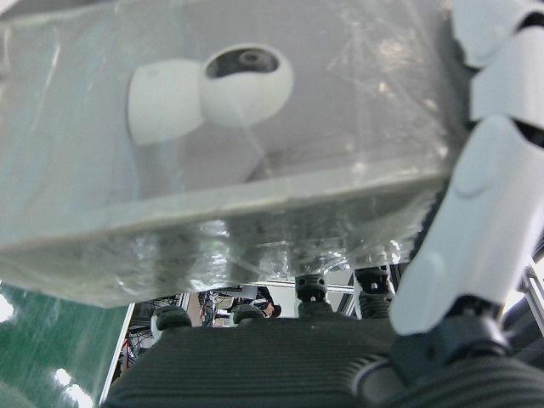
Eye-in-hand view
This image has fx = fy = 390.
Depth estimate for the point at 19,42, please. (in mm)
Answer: 161 millimetres from the camera.
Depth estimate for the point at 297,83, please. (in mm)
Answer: 120 millimetres from the camera.
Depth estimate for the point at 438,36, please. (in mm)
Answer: 113 millimetres from the camera.
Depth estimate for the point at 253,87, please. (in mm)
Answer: 118 millimetres from the camera.
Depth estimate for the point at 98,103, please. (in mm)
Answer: 136 millimetres from the camera.
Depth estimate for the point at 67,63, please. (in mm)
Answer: 152 millimetres from the camera.
